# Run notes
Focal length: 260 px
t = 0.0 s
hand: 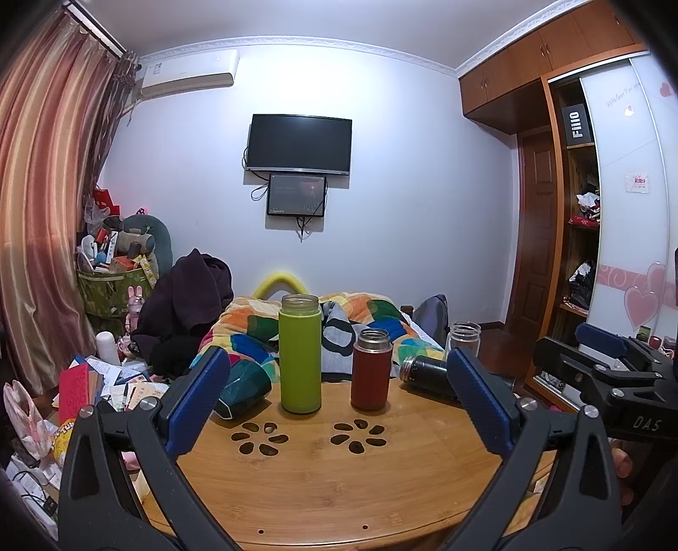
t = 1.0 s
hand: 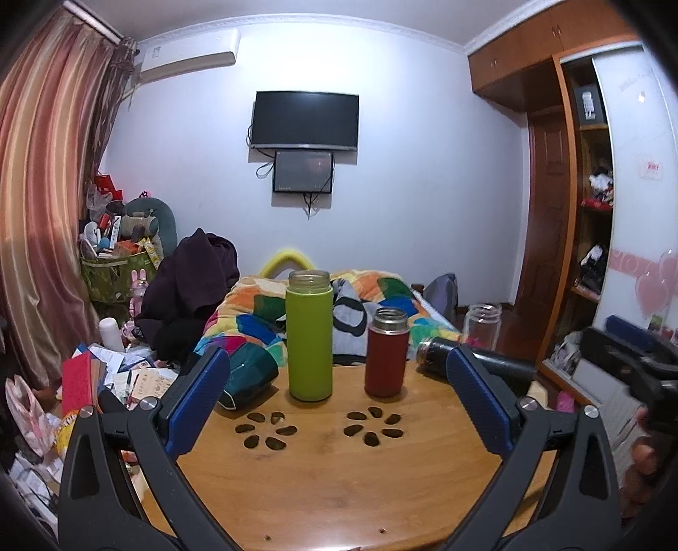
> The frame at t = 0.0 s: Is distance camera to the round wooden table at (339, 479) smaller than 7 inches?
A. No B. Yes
A
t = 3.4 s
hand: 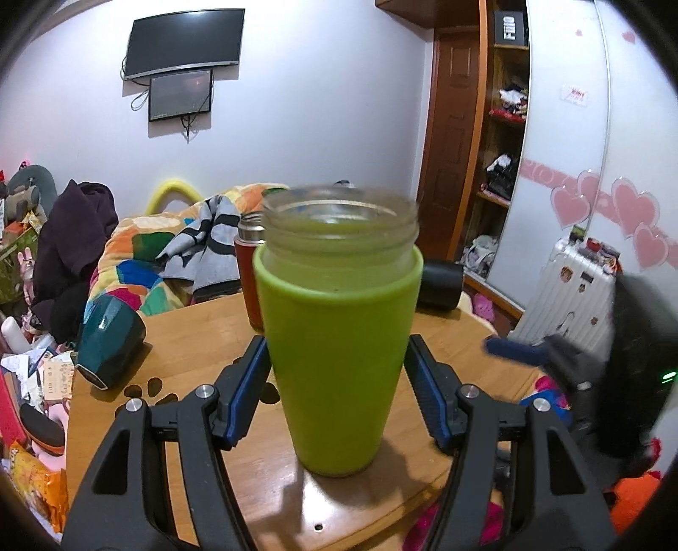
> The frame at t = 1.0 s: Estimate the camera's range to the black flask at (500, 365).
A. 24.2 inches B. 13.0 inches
B
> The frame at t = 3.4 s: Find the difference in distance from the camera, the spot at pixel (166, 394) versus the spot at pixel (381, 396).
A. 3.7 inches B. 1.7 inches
A
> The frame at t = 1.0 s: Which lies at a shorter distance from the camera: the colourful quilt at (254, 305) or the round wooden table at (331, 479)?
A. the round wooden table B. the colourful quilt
A
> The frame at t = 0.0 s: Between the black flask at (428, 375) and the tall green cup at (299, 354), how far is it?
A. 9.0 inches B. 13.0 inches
A
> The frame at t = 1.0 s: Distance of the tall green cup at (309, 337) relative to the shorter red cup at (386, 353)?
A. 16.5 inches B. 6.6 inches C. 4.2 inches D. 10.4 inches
C
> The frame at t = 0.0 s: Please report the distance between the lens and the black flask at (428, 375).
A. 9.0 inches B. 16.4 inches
B
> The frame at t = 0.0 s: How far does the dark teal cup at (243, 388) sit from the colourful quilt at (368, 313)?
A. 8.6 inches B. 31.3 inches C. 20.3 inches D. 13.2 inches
B
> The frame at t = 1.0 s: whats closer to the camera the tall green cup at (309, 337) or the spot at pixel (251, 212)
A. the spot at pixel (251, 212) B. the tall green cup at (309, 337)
B
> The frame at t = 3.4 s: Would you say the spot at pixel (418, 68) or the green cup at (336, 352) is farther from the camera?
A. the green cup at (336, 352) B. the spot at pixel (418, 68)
B
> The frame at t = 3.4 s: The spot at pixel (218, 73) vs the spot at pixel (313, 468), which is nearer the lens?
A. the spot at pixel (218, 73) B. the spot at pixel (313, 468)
B
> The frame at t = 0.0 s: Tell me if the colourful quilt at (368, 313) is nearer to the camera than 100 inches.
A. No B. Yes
B
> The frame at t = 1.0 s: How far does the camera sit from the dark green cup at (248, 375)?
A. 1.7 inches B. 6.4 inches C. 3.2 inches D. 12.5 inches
D
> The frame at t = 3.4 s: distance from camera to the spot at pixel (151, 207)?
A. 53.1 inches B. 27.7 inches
A
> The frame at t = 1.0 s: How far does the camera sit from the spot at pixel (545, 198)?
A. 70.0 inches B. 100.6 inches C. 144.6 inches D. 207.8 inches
A
